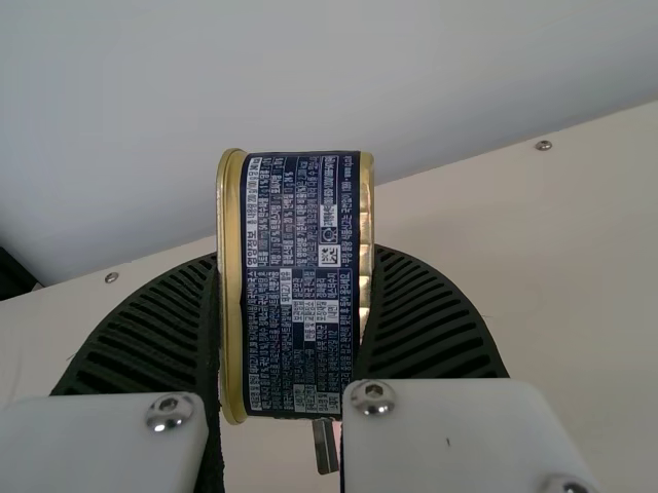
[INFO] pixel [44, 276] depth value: 0.465 m
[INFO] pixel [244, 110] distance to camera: 0.372 m
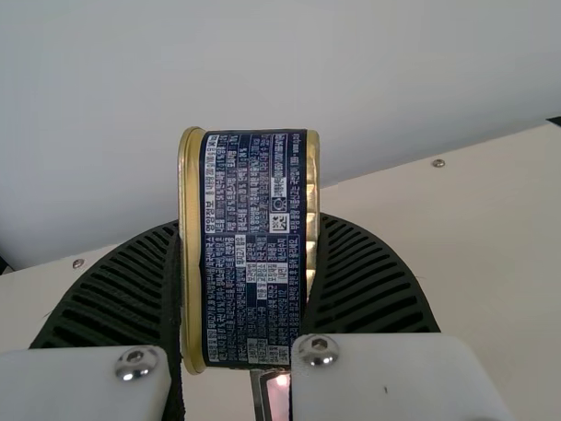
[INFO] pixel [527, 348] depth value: 0.247 m
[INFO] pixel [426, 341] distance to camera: 0.068 m
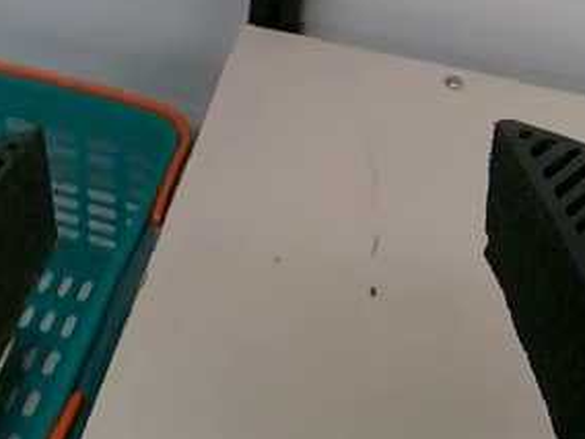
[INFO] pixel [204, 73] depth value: 0.713 m
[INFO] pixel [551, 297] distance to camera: 0.107 m
